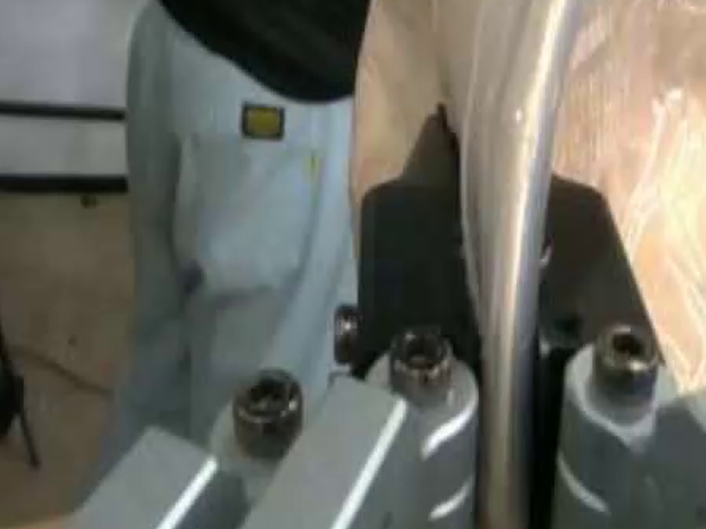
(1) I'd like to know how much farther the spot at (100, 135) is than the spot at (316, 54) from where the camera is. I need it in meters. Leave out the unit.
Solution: 1.96
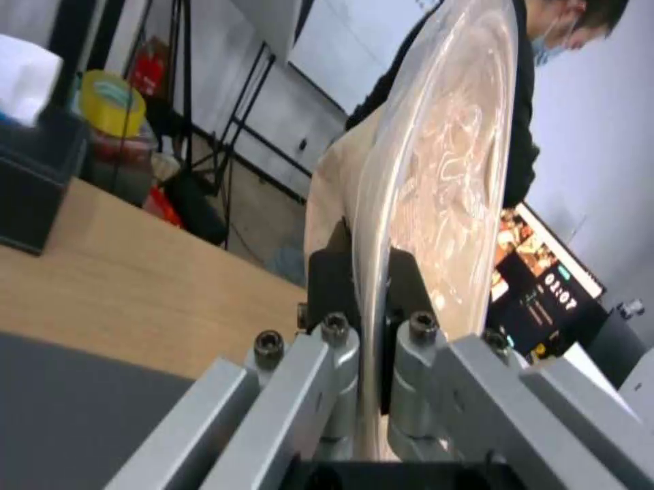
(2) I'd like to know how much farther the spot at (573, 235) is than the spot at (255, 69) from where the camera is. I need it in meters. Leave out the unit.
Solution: 2.24
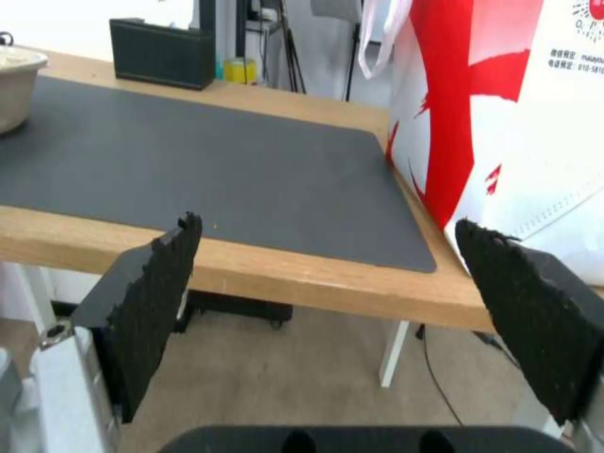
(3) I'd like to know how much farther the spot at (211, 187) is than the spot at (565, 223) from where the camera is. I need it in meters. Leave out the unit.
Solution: 0.11
